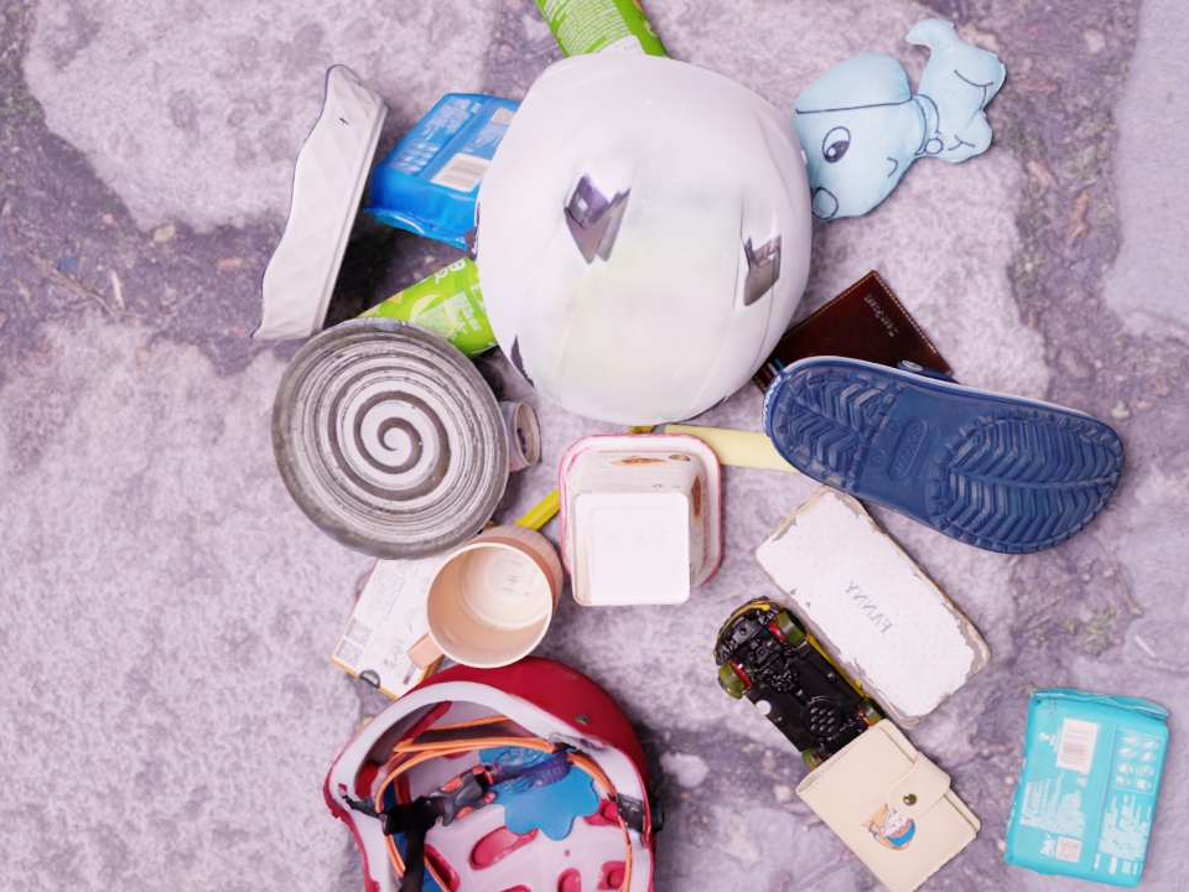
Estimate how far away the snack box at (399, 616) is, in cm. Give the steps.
Edges: (453, 551), (386, 696)
True size ≈ 12.2 cm
Apparent size = √((453 - 386)² + (696 - 551)²) = 160 px
Focal length ≈ 1140 px
Depth = focal length × true size / apparent size = 1140 × 12.2 / 160 = 86.9 cm
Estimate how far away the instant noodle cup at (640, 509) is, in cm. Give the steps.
Edges: (640, 434), (640, 604)
True size ≈ 11.7 cm
Apparent size = 604 - 434 = 170 px
Depth = focal length × true size / apparent size = 1140 × 11.7 / 170 = 78.5 cm
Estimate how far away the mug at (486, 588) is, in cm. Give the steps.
Edges: (426, 597), (560, 596)
True size ≈ 9.3 cm
Apparent size = √((560 - 426)² + (597 - 596)²) = 134 px
Depth = focal length × true size / apparent size = 1140 × 9.3 / 134 = 79.1 cm
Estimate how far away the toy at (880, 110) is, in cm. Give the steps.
Edges: (807, 168), (1004, 66)
True size ≈ 15.9 cm
Apparent size = √((1004 - 807)² + (168 - 66)²) = 222 px
Depth = focal length × true size / apparent size = 1140 × 15.9 / 222 = 81.6 cm
